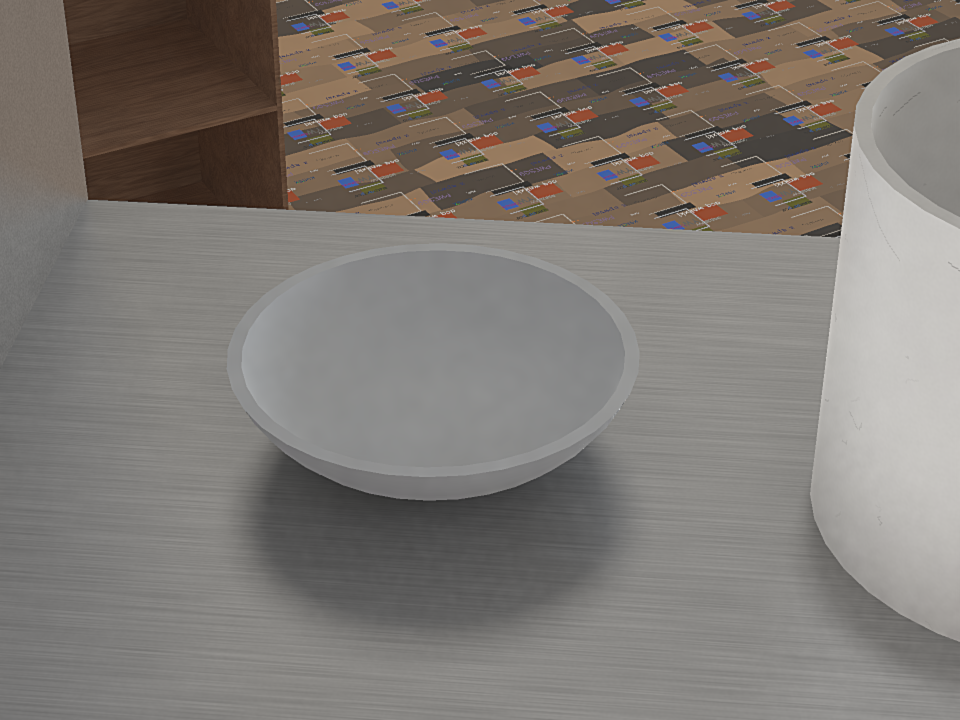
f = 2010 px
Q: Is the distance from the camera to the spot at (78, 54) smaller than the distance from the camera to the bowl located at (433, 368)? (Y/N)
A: N
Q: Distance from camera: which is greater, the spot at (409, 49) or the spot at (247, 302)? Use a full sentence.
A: Depth comparison of the spot at (409, 49) and the spot at (247, 302): the farther is the spot at (409, 49).
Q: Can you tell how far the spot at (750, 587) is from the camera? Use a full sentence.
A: The depth of the spot at (750, 587) is 0.385 m.
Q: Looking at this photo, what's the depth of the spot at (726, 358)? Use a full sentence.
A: The camera is separated from the spot at (726, 358) by 0.448 m.
